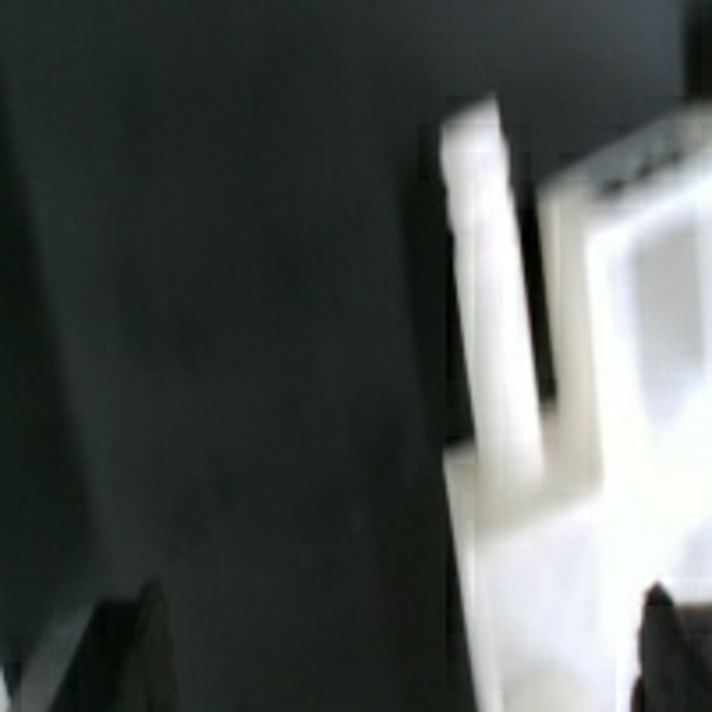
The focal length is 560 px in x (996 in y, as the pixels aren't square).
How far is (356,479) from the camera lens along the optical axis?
14.7 centimetres

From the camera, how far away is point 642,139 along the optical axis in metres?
0.134

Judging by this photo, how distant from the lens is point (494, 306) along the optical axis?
5.27 inches

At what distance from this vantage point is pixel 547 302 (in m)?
0.141

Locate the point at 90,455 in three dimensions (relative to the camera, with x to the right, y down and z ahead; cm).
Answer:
(-6.8, 1.4, 14.7)

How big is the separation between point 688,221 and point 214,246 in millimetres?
117

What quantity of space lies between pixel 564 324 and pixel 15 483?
0.470 feet

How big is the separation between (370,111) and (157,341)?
62mm

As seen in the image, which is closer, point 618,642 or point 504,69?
point 504,69

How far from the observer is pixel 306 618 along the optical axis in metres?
0.154

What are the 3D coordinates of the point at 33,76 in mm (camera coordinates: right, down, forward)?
(-75, -37, 132)

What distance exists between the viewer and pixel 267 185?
13.6 centimetres

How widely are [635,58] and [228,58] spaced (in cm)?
9.6

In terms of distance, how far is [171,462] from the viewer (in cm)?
14.7

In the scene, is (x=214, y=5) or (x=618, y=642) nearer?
(x=214, y=5)

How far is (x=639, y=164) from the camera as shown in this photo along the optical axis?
13.5cm

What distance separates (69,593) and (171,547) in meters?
0.029

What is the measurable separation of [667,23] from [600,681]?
99 millimetres

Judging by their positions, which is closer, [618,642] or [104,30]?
[104,30]

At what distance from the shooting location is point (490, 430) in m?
0.141

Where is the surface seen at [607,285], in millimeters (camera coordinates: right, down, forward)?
(63, -10, 140)
